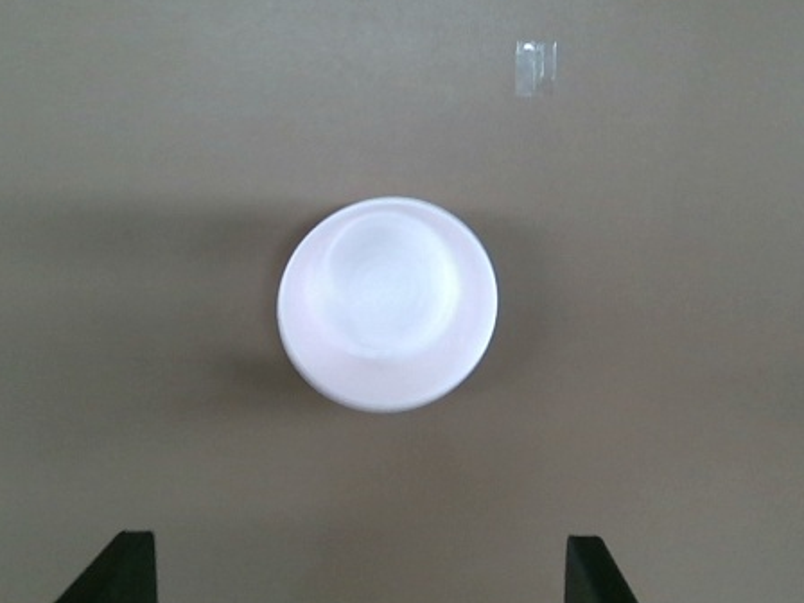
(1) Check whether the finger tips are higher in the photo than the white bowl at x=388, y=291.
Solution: no
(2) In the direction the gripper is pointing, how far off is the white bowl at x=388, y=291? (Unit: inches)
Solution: 9.9 inches
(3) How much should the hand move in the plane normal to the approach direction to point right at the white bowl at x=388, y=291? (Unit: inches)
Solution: 0.1 inches to the left, then 1.5 inches up
